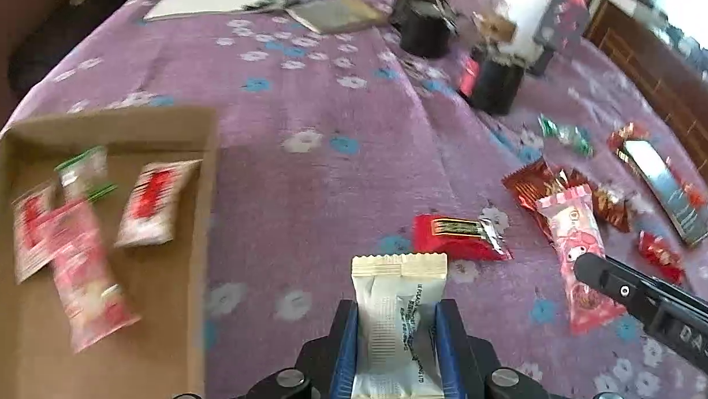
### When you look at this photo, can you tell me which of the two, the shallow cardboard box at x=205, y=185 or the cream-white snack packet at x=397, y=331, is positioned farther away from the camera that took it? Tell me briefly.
The shallow cardboard box sits farther back.

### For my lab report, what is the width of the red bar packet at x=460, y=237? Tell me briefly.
It measures about 2.6 centimetres.

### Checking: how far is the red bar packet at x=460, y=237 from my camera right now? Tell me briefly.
I'd say 22.0 centimetres.

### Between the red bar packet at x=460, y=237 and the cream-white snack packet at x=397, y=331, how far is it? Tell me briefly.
The distance is about 11.6 centimetres.

